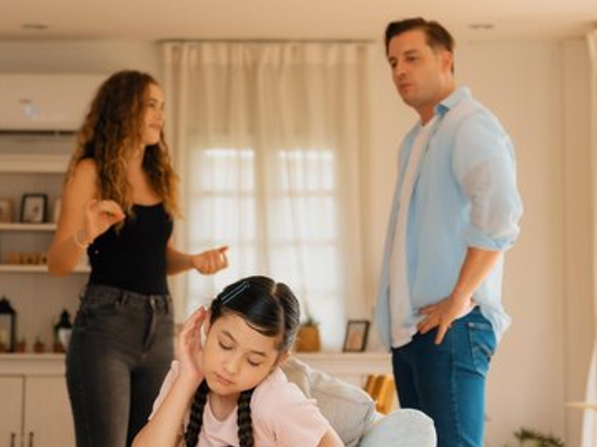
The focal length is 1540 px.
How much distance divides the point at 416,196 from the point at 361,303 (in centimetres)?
381

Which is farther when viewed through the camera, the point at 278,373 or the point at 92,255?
the point at 92,255

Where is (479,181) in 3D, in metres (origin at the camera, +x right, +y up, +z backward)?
(0.43, 0.10, -3.68)

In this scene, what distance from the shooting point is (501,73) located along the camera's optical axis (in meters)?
7.86

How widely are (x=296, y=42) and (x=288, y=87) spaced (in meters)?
0.24

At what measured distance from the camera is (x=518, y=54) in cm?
787

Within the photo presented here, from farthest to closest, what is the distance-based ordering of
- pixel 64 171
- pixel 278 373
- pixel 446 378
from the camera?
pixel 64 171 > pixel 446 378 > pixel 278 373

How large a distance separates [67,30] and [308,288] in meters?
1.74

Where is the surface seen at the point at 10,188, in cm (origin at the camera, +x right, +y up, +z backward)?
(-144, 18, -770)

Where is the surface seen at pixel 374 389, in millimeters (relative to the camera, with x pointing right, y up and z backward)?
(317, -689, -6381)

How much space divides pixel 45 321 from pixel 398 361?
163 inches

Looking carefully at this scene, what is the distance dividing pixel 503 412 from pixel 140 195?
3.98 meters

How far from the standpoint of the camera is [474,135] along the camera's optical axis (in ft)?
12.2

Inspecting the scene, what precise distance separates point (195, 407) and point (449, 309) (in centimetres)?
92

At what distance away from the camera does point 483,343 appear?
144 inches

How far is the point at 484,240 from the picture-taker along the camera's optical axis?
3.66 metres

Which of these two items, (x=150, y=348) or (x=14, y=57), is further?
(x=14, y=57)

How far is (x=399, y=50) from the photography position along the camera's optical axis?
12.7ft

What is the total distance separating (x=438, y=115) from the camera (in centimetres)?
385

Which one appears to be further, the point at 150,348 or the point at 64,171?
the point at 64,171

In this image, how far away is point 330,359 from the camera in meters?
7.35

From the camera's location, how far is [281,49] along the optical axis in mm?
7723

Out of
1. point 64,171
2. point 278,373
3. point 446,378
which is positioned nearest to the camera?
point 278,373
